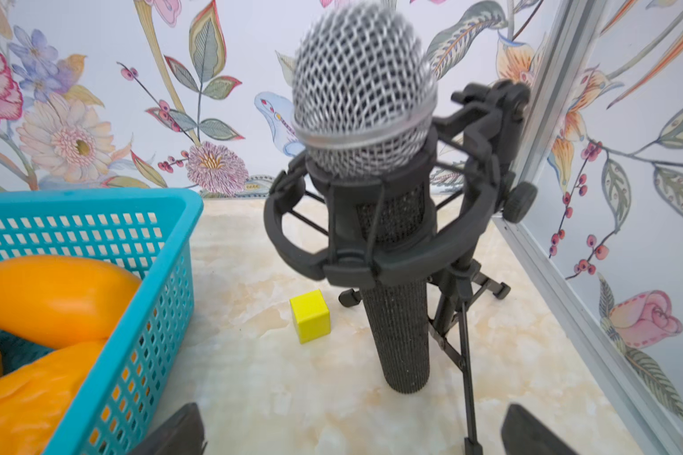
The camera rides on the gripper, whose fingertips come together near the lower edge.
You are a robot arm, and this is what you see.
Input: does the gripper need to shift right to line up with the yellow cube @ <309, 316>
True or false?
Output: False
Input: Quick check: fingertips to the yellow cube @ <309, 316>, along the approach axis, how far? No need to be exact. Reply in plain English.
Output: The yellow cube @ <309, 316> lies ahead of the gripper tips, along the gripper axis, by 15cm.
Input: How far does the microphone @ <362, 88> sit from the gripper fingertips? No need to be exact. Reply in plain English.
Output: Measured from the fingertips, the microphone @ <362, 88> is 10cm away.
